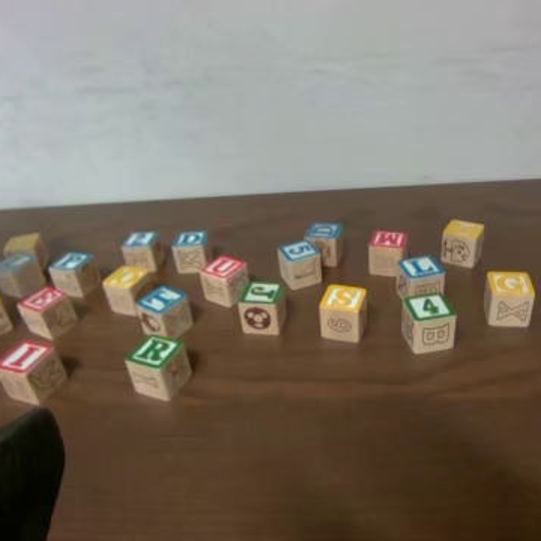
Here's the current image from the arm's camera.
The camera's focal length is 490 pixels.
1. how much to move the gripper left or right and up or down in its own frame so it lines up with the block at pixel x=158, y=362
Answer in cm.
9.3 to the left; 11.8 down
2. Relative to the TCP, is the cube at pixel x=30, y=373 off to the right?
no
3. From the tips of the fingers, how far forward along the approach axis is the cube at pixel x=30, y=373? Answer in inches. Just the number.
7.7
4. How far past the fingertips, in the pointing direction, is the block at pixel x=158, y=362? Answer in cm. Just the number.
19.3
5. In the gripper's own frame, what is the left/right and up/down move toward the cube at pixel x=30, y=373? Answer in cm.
18.2 to the left; 12.9 down
